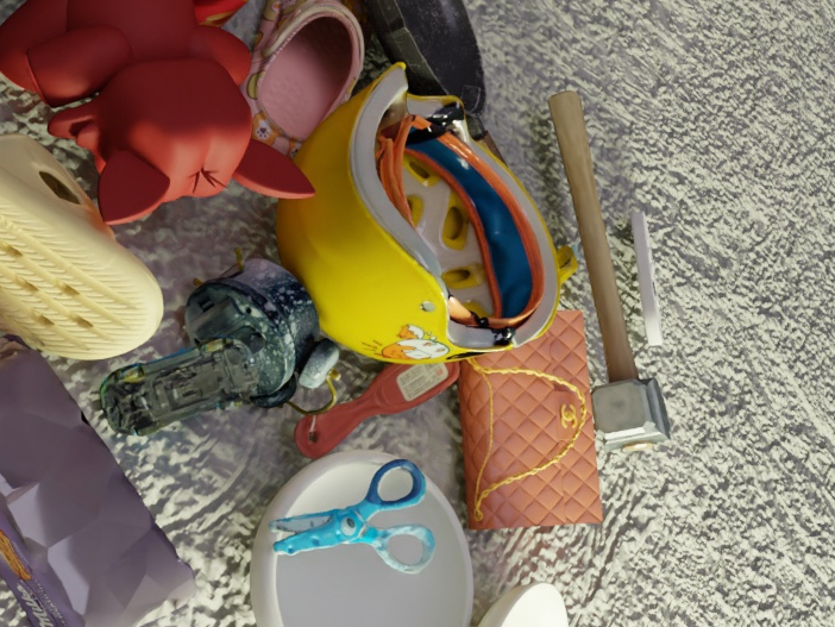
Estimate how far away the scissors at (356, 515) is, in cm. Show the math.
Edges: (269, 528), (429, 529)
Physical span across the line of sight ≈ 10.6 cm
Span in the image = √((429 − 269)² + (529 − 528)²) = 160 px
Focal length ≈ 1090 px
Distance from the camera = focal length × physical span ÷ span in the image = 1090 × 10.6 ÷ 160 = 72.2 cm
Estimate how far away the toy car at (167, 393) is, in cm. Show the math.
Edges: (100, 406), (252, 360)
Physical span across the line of sight ≈ 10.6 cm
Span in the image = √((252 − 100)² + (406 − 360)²) = 159 px
Distance from the camera = focal length × physical span ÷ span in the image = 1090 × 10.6 ÷ 159 = 72.7 cm
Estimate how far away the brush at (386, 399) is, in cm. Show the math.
Edges: (296, 446), (455, 362)
Physical span across the line of sight ≈ 13.6 cm
Span in the image = √((455 − 296)² + (446 − 362)²) = 180 px
Distance from the camera = focal length × physical span ÷ span in the image = 1090 × 13.6 ÷ 180 = 82.4 cm
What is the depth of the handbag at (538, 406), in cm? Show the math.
Edges: (560, 310), (576, 523)
Physical span across the line of sight ≈ 17.2 cm
Span in the image = √((576 − 560)² + (523 − 310)²) = 214 px
Distance from the camera = focal length × physical span ÷ span in the image = 1090 × 17.2 ÷ 214 = 87.6 cm
